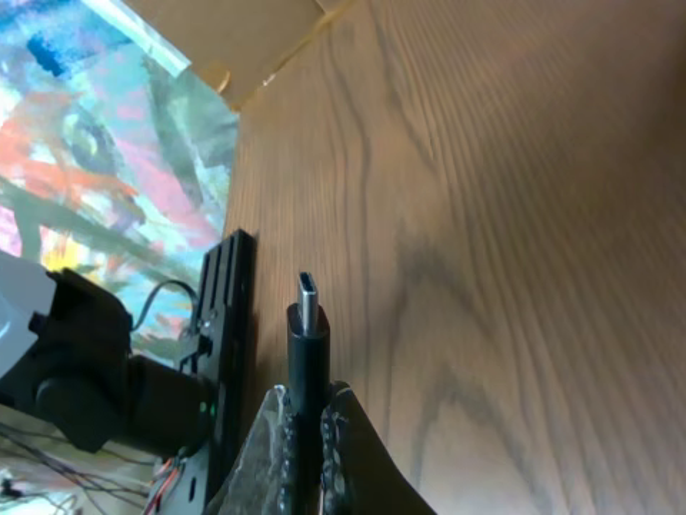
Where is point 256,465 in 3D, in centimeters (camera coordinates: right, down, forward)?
(-1.2, 3.0, 6.5)

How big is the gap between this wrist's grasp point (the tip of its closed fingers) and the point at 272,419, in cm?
1.7

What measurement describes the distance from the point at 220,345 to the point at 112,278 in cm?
84.4

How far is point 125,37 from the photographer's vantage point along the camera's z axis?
68.1 centimetres

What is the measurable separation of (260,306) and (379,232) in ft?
0.434

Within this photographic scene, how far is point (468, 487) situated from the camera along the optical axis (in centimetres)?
22.4

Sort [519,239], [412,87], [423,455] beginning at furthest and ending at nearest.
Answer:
[412,87] → [519,239] → [423,455]

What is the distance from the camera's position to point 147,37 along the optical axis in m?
0.675

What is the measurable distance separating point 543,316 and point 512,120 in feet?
0.486

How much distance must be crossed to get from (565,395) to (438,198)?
0.161 meters

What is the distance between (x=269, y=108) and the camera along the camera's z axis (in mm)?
655

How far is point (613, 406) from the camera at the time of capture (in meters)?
0.203

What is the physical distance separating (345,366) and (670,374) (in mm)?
175

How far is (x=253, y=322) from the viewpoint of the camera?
1.348 feet

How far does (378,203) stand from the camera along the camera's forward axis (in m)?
0.377

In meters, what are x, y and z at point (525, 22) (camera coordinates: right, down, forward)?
(0.139, -0.181, 0.369)

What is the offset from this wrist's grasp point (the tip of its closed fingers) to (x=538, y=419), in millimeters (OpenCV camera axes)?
(98, 39, 125)

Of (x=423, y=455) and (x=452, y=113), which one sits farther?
(x=452, y=113)

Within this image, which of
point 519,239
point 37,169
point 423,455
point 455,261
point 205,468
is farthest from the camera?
point 37,169

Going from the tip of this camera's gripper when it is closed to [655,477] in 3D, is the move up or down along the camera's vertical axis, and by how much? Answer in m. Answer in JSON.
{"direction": "down", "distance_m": 0.047}

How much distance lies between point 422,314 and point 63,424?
229mm

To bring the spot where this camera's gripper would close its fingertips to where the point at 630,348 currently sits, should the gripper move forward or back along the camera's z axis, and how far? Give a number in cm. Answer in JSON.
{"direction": "forward", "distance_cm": 11.6}

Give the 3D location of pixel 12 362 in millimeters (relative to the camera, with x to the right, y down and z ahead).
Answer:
(-183, 59, 239)

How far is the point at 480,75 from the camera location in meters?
0.371

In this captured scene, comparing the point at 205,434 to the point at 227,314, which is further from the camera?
the point at 227,314

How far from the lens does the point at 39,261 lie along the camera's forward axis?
3.362 ft

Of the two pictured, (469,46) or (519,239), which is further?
(469,46)
